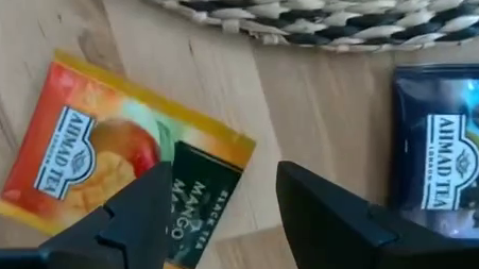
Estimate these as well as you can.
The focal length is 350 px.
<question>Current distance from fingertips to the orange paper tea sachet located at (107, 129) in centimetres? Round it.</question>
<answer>4 cm.</answer>
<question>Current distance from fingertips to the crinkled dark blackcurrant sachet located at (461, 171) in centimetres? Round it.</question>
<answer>7 cm.</answer>
